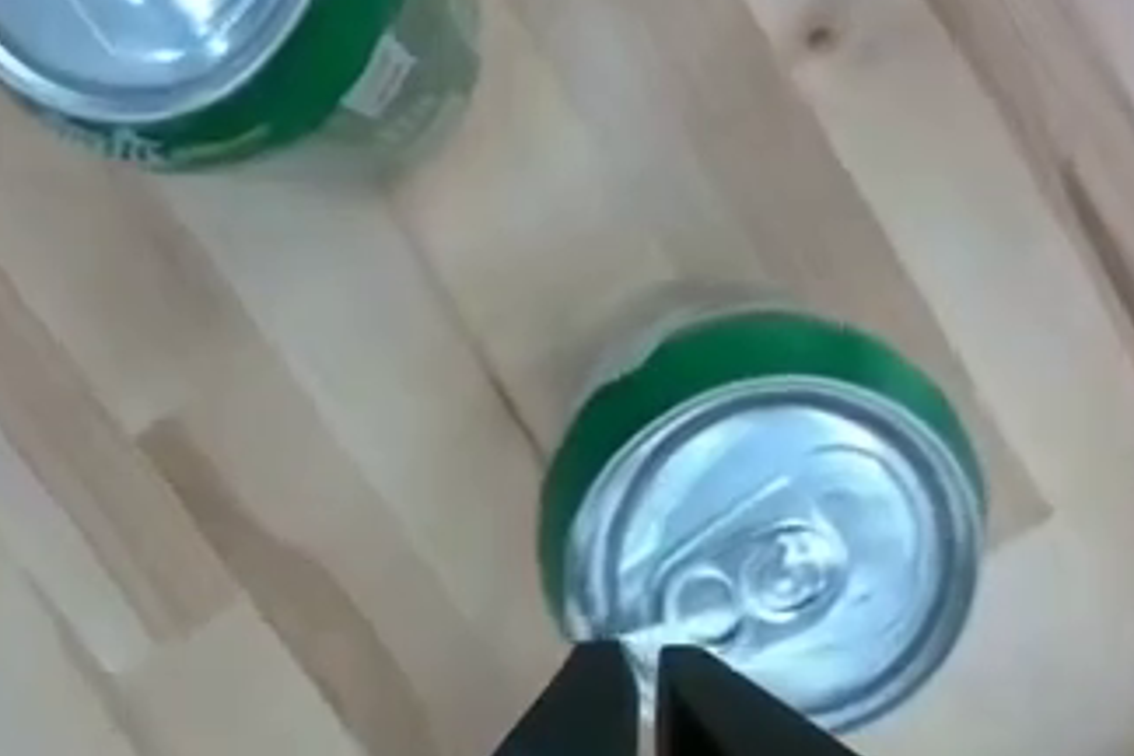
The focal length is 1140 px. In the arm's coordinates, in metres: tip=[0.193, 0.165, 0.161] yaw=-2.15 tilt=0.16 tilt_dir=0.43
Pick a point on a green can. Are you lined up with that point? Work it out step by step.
Green can: pixel (771, 551)
Where the gripper would land: (686, 568)
Gap right in the picture ≈ 0.011 m
Gap up in the picture ≈ 0.003 m
Picture right, in the arm's axes = (cos(yaw), sin(yaw)) = (cos(-2.15), sin(-2.15)) = (-0.547, -0.837)
Picture up, in the arm's axes = (-sin(yaw), cos(yaw)) = (0.837, -0.547)
Move = gap right × picture right + gap up × picture up = 0.011 × (-0.547, -0.837) + 0.003 × (0.837, -0.547) = (-0.004, -0.011) m
New position = tip + move = (0.193, 0.165) + (-0.004, -0.011) = (0.189, 0.154) m
Length of the move = √((-0.004)² + (-0.011)²) = 0.012 m
Lined up (within 0.02 m)? 0.012 < 0.02, so yes
